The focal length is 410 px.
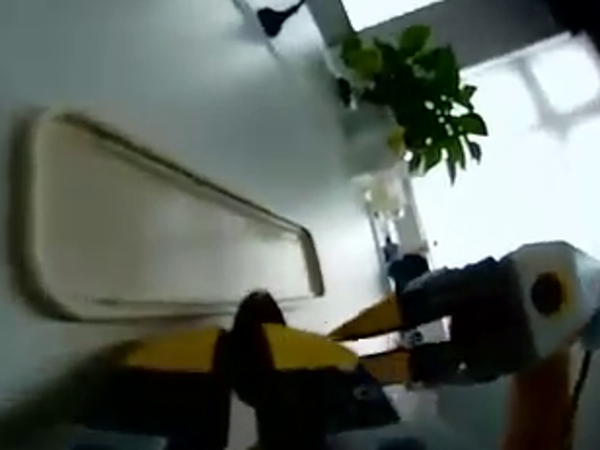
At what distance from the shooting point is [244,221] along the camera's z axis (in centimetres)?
25.3

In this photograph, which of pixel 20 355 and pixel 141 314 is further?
pixel 141 314

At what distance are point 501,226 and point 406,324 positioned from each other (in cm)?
246.0

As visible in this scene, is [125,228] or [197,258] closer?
[125,228]

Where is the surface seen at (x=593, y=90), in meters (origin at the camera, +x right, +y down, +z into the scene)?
(2.120, -0.797, 2.227)

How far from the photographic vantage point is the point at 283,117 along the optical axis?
0.438 m

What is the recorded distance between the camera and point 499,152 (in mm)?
2426

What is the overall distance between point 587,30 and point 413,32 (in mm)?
2473

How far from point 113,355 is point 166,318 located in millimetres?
35

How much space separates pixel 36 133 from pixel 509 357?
244mm

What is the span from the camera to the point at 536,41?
2392 millimetres

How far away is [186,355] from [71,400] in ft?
0.131

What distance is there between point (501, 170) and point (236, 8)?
244.7 centimetres

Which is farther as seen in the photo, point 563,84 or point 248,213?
point 563,84

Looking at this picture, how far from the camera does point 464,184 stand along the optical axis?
2.477m

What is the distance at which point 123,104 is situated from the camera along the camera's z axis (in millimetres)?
157

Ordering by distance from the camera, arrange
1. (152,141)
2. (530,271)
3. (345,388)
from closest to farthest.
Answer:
1. (345,388)
2. (152,141)
3. (530,271)

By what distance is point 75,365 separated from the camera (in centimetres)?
10.0

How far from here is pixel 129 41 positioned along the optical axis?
0.559 feet

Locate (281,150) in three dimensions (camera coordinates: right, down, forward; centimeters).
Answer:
(-1.8, -7.1, 38.8)

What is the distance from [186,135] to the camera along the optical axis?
0.208 meters

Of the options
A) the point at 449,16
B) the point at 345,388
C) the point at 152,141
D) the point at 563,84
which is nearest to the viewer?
the point at 345,388

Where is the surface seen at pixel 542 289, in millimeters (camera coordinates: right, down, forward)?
(131, 40, 192)
